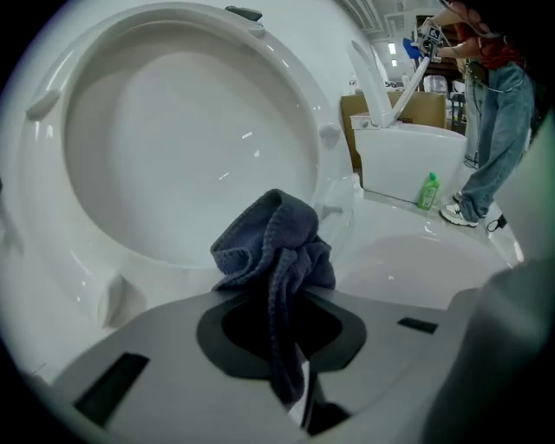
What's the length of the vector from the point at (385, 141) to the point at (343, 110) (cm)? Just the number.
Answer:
56.5
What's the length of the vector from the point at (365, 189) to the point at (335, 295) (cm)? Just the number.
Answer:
99.6
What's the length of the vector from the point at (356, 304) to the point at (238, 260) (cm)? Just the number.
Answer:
8.0
